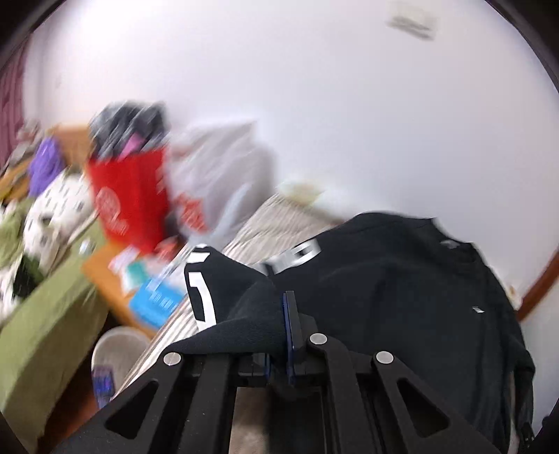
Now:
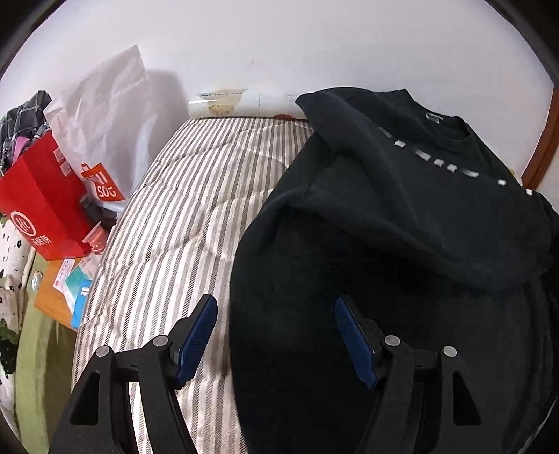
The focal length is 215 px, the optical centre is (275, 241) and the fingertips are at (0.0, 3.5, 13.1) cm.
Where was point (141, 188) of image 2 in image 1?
[237, 243]
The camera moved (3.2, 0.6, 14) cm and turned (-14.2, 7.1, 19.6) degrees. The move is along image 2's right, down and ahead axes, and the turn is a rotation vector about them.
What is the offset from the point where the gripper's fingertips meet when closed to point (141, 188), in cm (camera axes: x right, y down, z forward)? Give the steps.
In image 1: (237, 243)
Lens distortion: too large to triangulate
Depth by eye ~ 20.2 cm
Right of the camera ~ -15.1 cm
Down from the camera ~ -6.0 cm
Offset = (right, down, depth) - fingertips = (-15.1, -6.0, 20.2) - (0.0, 3.5, 13.1) = (-15.1, -9.5, 7.1) cm
Between the fingers? no
